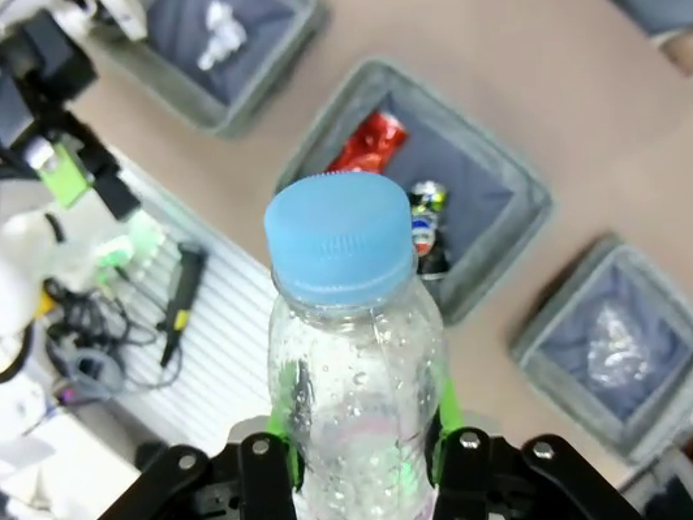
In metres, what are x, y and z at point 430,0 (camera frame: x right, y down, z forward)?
(0.111, -0.334, 0.549)

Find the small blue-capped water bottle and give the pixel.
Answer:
(353, 359)

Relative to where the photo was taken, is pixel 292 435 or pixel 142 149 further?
pixel 142 149

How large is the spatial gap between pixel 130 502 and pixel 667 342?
73.0 centimetres

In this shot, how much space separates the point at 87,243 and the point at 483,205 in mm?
630

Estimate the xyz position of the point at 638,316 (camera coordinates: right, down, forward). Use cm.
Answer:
(41.8, 7.8, 59.1)

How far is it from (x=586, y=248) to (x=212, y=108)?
21.19 inches

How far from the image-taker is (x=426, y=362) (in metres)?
0.11

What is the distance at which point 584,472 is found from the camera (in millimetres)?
88

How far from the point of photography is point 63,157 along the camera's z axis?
0.25 m

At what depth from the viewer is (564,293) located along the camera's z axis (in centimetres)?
56.2

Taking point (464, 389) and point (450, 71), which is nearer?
point (450, 71)

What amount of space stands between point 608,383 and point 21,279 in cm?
84.2

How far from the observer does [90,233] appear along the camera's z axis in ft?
2.40

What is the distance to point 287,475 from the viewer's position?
0.10 m

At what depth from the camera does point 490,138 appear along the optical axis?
1.684 ft

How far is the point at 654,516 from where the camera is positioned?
135.5 centimetres

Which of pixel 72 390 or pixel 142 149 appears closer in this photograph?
pixel 142 149
